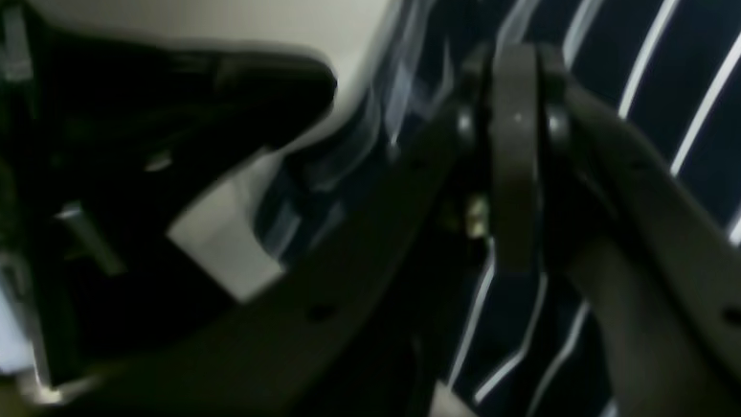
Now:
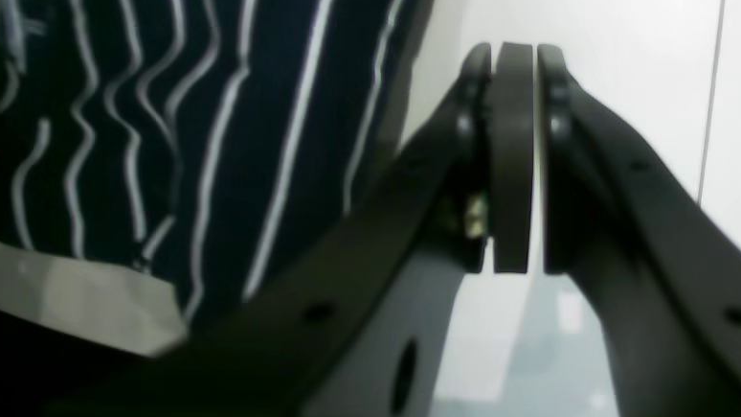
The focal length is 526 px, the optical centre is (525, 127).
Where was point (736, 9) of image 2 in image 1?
out of view
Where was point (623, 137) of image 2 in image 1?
on the gripper
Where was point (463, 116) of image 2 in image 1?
on the gripper
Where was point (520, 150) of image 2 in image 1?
moved
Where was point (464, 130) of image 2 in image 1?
on the gripper
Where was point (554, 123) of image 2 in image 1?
on the gripper
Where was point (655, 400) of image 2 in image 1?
on the gripper
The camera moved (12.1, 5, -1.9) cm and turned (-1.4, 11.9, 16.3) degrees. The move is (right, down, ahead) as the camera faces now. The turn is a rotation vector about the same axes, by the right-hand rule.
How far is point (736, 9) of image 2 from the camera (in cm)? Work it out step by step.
Match in image 1: out of view, so can't triangulate
Estimated depth: about 20.3 cm
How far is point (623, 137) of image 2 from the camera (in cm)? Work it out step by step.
Match in image 1: it moves with the camera, so can't triangulate
Estimated depth: about 9.0 cm
